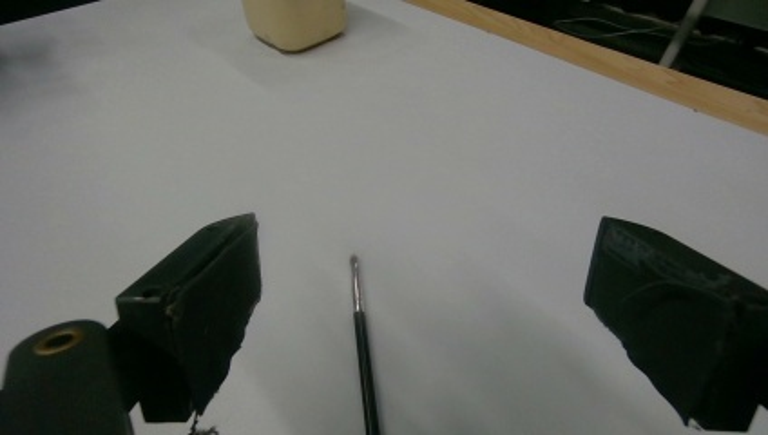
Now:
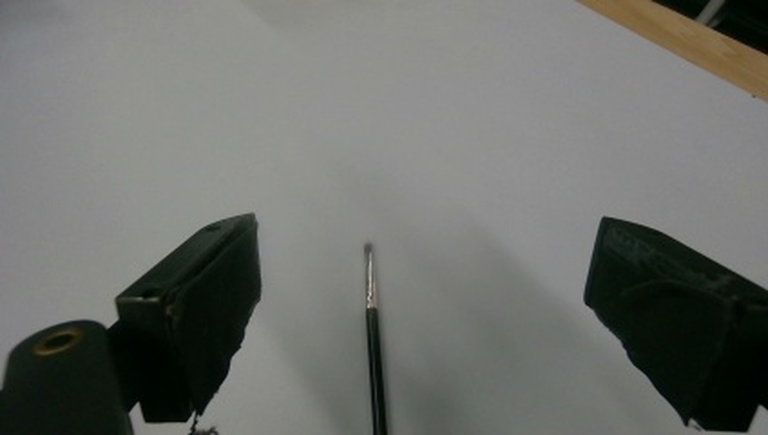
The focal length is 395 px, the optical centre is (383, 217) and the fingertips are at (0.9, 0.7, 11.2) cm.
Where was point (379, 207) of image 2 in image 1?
[363, 223]
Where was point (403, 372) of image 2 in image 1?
[393, 373]
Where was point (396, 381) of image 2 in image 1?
[386, 382]
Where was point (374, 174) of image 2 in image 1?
[357, 196]
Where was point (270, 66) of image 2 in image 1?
[260, 116]
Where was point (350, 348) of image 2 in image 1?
[340, 351]
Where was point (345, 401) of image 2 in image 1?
[336, 402]
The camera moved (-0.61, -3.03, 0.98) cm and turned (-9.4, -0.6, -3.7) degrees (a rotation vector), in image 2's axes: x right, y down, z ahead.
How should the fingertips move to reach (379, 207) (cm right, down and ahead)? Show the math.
In image 1: (363, 223)
Lens distortion: small
Without the rotation = (363, 223) rotated by (9.4, 0.6, 3.7) degrees = (369, 157)
Parallax in y = 157 - 207 = -50 px
Pixels from centre = 157 - 217 = -60 px
Depth = (focal length · move down - pixels from centre · move ahead) / parallax = (395 · (-3.03) - (-60) · 0.98) / (-50) = (-1196.85 - (-58.8)) / (-50) = -1138.05 / (-50) = 22.8 cm
Right of the camera = (x - centre x) · depth / focal length = (379 - 383) · 22.8 / 395 = -0.2 cm
Down from the camera = (y - centre y) · depth / focal length = (207 - 217) · 22.8 / 395 = -0.6 cm
From the fingertips = (right, down, depth) - fingertips = (-0.2, -0.6, 22.8) - (0.9, 0.7, 11.2) = (-1.1, -1.3, 11.6) cm
Between the fingers? no
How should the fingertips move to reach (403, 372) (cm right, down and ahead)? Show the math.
In image 1: (393, 373)
Lens distortion: small
Without the rotation = (393, 373) rotated by (9.4, 0.6, 3.7) degrees = (389, 303)
Parallax in y = 303 - 372 = -69 px
Pixels from centre = 303 - 217 = 86 px
Depth = (focal length · move down - pixels from centre · move ahead) / parallax = (395 · (-3.03) - 86 · 0.98) / (-69) = (-1196.85 - 84.28) / (-69) = -1281.13 / (-69) = 18.6 cm
Right of the camera = (x - centre x) · depth / focal length = (403 - 383) · 18.6 / 395 = 0.9 cm
Down from the camera = (y - centre y) · depth / focal length = (372 - 217) · 18.6 / 395 = 7.3 cm
From the fingertips = (right, down, depth) - fingertips = (0.9, 7.3, 18.6) - (0.9, 0.7, 11.2) = (0.0, 6.6, 7.4) cm
Between the fingers? no
